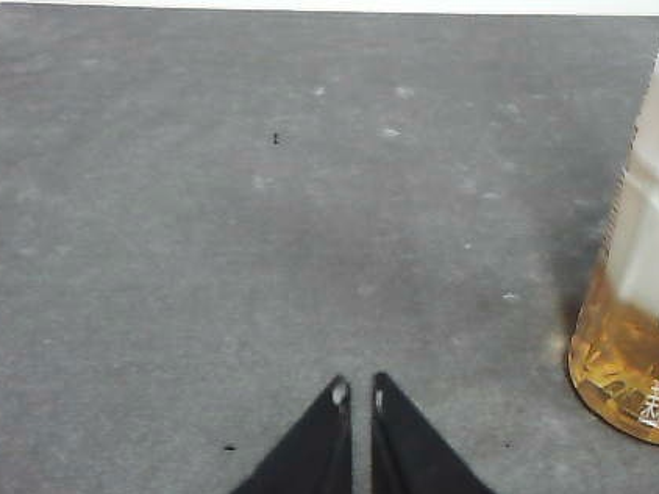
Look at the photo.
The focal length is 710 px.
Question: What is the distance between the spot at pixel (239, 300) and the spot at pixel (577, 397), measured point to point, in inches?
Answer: 5.9

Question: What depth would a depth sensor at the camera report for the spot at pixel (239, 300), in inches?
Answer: 12.9

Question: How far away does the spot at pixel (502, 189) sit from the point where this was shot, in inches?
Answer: 16.3

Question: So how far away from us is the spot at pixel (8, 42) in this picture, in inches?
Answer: 23.6

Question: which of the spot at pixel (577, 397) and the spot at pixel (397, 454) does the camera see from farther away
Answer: spot at pixel (577, 397)

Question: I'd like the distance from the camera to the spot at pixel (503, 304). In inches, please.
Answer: 12.9

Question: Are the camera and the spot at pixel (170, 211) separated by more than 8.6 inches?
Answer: yes

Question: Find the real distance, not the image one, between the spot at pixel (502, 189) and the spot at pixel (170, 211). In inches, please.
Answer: 7.5

